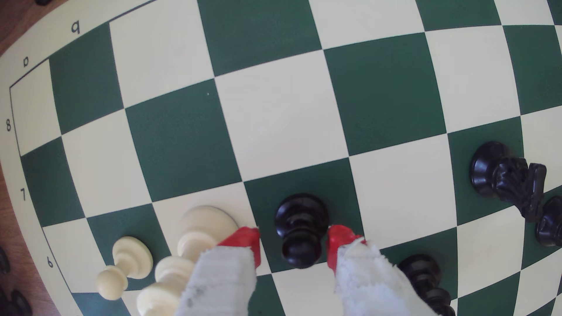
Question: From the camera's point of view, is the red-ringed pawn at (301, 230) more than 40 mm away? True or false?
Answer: true

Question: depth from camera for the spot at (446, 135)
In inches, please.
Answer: About 4.8 in from the camera.

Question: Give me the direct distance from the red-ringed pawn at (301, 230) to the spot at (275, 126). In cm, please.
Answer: Straight line: 3.7 cm.

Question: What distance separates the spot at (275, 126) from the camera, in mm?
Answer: It's roughly 122 mm from the lens.

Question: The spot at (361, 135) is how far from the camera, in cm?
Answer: It's 12.2 cm away.

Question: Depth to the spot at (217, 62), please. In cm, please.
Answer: It's about 11.7 cm away.

